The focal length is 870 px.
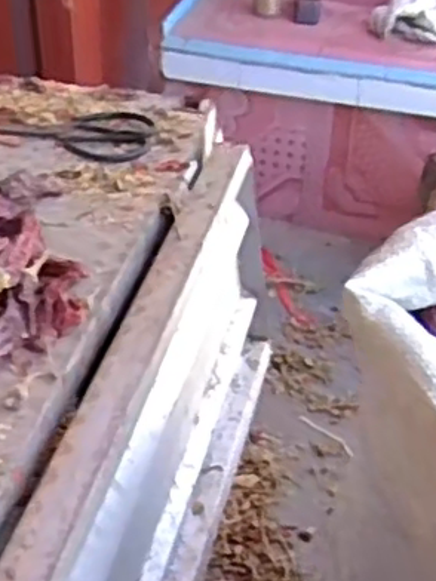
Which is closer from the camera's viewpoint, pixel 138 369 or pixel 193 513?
pixel 138 369

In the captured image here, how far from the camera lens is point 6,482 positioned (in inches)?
22.01

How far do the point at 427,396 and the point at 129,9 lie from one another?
131.5 centimetres

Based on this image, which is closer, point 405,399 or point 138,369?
point 405,399

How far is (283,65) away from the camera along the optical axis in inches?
62.77

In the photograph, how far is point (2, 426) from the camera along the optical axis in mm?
581

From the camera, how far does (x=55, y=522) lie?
53.8cm

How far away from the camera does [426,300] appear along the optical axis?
0.479 meters

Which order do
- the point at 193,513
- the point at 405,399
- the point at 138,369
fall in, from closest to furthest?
the point at 405,399
the point at 138,369
the point at 193,513

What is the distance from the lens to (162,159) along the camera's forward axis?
2.887ft

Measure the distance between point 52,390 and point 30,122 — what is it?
404 millimetres

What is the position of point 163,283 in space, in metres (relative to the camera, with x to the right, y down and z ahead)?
(-0.046, -0.005, 0.735)

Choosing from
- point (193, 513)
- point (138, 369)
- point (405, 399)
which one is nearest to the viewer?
point (405, 399)

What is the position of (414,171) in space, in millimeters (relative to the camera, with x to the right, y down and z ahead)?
(362, -219, 1626)

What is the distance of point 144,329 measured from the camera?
2.247 ft

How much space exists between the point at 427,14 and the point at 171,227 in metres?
0.979

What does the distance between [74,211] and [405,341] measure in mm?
453

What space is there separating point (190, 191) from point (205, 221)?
2.27 inches

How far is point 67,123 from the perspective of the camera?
36.31 inches

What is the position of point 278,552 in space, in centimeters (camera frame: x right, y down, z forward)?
(8.3, 36.1, 119.3)

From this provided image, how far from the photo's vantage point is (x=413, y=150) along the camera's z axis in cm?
161.5

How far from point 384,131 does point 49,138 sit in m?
0.858
